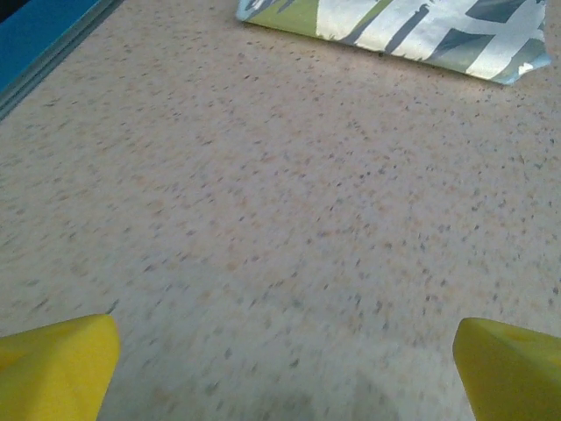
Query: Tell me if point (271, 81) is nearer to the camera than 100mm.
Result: no
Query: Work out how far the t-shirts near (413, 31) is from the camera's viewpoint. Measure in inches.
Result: 9.2in
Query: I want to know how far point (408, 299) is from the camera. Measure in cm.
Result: 15.8cm
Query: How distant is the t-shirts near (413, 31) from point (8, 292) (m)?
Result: 0.284m
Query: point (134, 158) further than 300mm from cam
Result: no
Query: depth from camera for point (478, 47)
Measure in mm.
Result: 228mm
